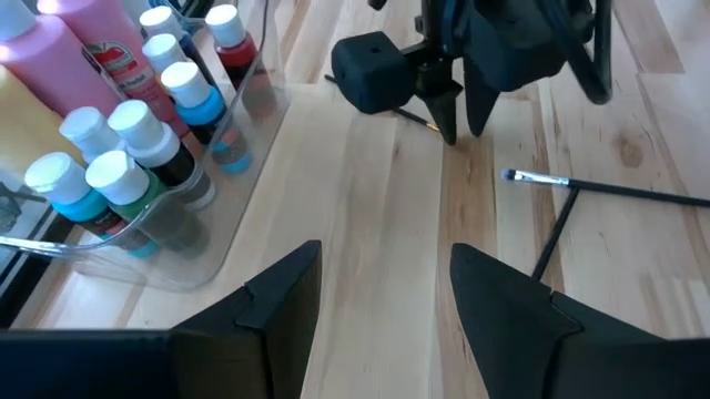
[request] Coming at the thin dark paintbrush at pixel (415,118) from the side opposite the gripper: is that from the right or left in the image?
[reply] right
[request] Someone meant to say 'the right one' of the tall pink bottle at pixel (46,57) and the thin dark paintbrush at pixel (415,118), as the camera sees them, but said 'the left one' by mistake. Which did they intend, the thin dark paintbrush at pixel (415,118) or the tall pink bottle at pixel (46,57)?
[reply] the thin dark paintbrush
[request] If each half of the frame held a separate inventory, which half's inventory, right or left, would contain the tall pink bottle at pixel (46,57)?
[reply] left
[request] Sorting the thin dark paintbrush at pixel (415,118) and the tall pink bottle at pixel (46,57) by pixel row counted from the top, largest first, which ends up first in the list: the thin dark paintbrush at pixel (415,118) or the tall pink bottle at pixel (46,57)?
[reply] the thin dark paintbrush
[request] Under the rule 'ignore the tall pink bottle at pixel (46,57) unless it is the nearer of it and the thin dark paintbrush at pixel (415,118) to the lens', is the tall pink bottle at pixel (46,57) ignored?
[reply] no
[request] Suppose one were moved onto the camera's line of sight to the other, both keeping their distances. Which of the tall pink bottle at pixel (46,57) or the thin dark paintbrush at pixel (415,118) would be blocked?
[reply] the thin dark paintbrush
